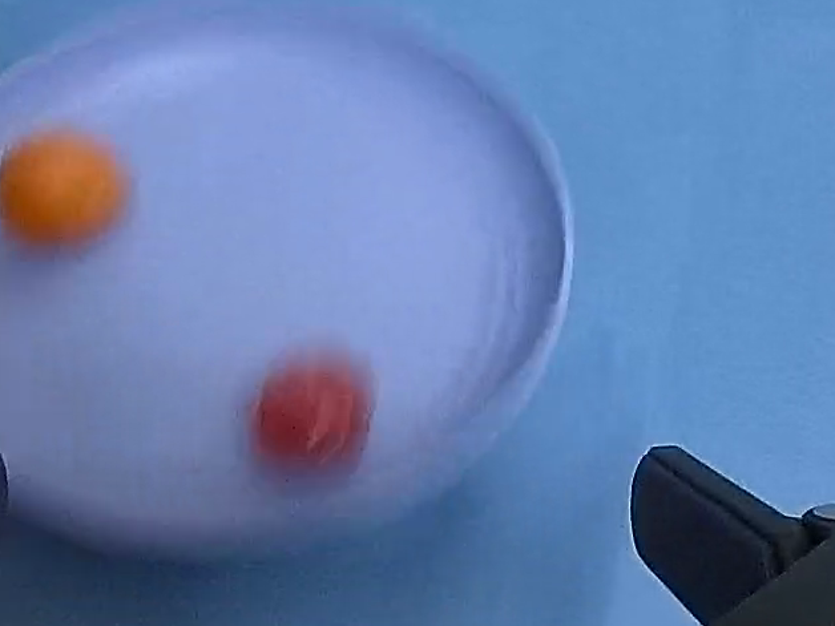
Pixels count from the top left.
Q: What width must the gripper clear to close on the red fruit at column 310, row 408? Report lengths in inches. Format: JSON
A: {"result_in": 1.1}
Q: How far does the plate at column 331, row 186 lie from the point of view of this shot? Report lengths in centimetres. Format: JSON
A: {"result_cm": 31.0}
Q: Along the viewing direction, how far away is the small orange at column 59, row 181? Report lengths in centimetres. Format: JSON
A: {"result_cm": 28.2}
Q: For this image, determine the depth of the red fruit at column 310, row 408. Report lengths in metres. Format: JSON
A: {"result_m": 0.242}
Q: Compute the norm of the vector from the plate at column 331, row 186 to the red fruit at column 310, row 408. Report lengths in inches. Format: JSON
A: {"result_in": 3.5}
